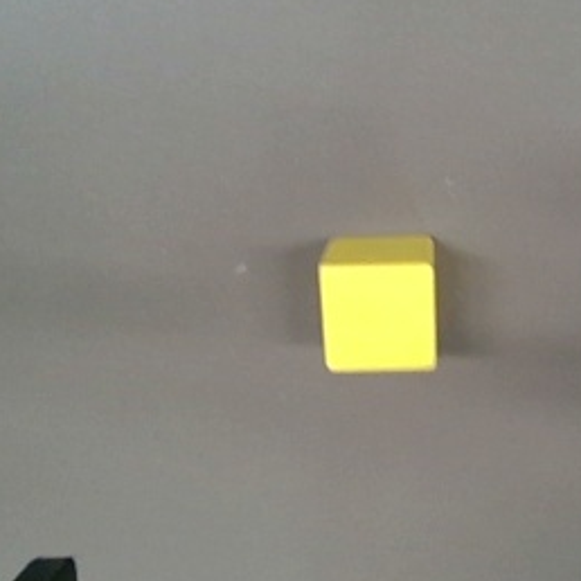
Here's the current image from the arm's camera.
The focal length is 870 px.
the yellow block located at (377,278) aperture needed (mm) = 50
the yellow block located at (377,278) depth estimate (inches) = 15.0
